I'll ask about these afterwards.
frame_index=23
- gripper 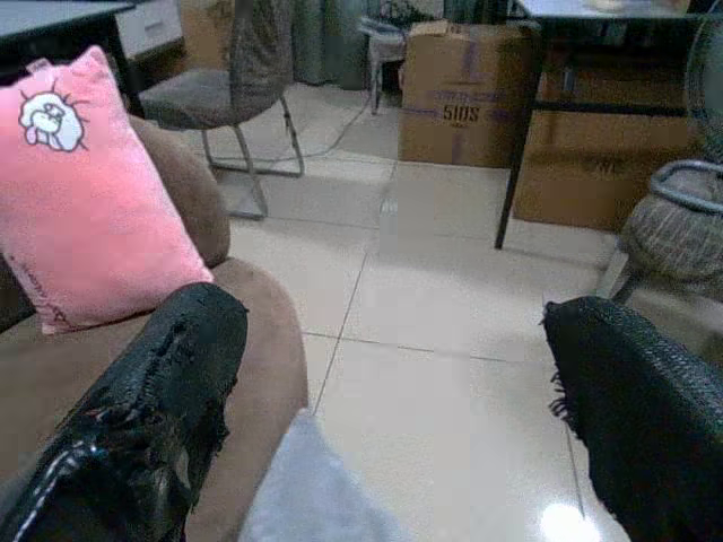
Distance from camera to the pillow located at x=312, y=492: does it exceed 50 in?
nope

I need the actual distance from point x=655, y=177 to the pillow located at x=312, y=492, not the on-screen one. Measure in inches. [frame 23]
38.2 in

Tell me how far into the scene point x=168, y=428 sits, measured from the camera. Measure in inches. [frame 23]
2.5 in

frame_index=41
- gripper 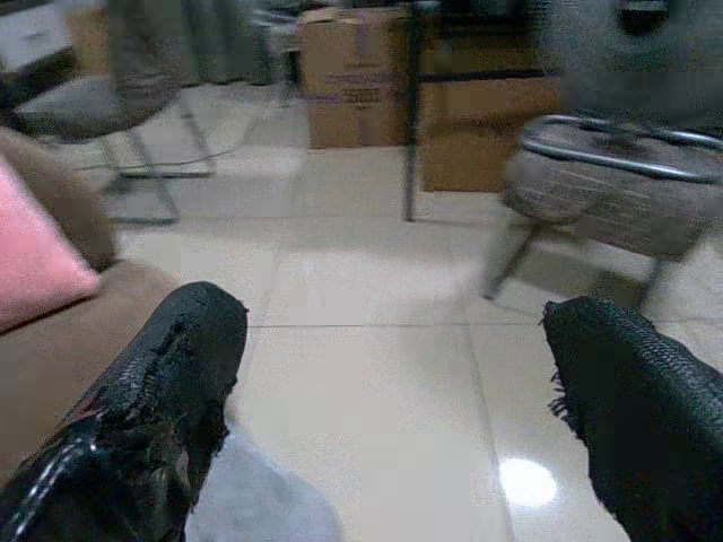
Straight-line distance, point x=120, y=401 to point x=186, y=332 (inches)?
0.6 in

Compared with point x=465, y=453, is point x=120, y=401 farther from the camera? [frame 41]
nope

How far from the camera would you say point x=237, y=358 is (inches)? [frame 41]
3.8 in

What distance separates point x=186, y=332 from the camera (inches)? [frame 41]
2.9 in

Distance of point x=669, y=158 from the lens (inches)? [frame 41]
36.8 in

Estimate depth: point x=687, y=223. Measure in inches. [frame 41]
33.1 in

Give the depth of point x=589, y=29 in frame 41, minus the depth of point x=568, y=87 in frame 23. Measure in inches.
-14.3 in

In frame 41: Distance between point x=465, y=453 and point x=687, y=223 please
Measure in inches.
23.6 in

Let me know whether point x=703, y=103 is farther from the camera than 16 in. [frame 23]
yep

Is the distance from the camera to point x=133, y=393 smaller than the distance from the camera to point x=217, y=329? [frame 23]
yep

